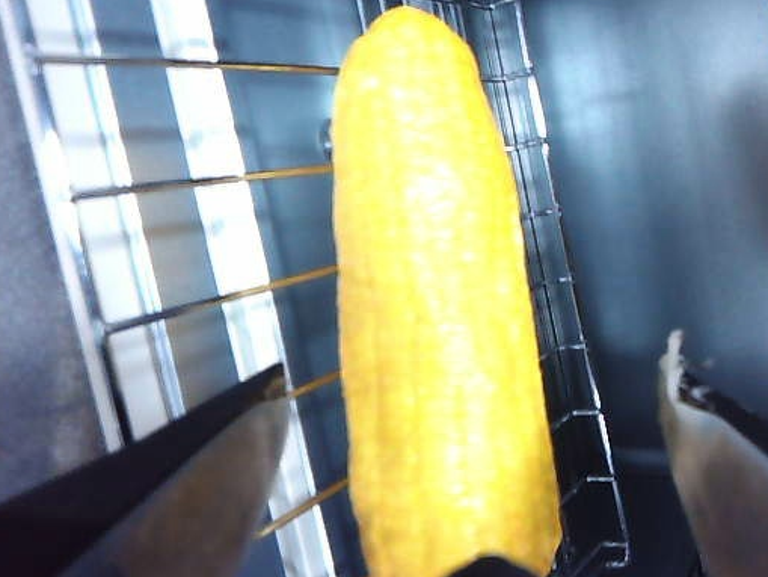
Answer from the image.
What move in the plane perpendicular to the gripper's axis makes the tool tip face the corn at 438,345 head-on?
Left by 0.7 cm and up by 1.4 cm.
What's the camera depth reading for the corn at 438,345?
11.9 cm.
